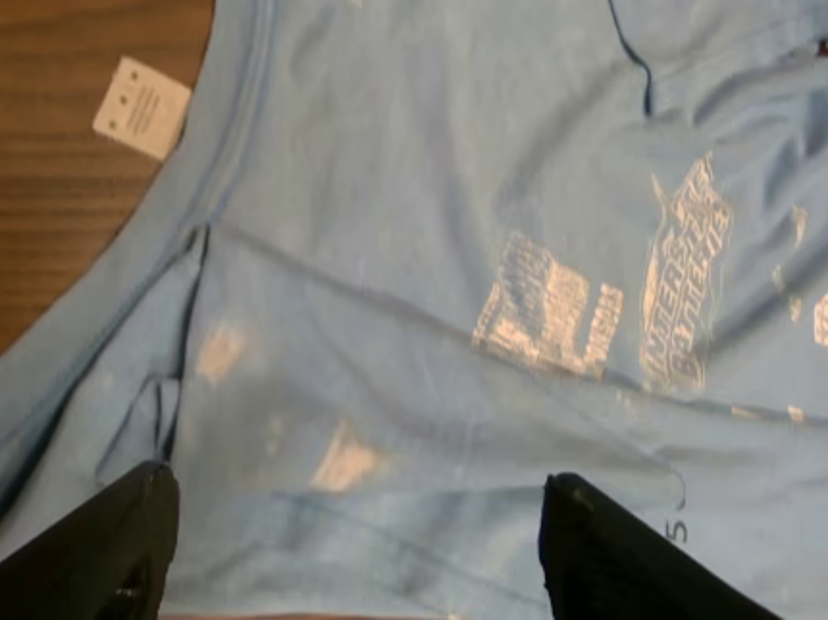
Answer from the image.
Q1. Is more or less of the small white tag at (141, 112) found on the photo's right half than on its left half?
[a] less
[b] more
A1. a

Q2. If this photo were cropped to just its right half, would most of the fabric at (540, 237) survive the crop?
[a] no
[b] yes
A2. b

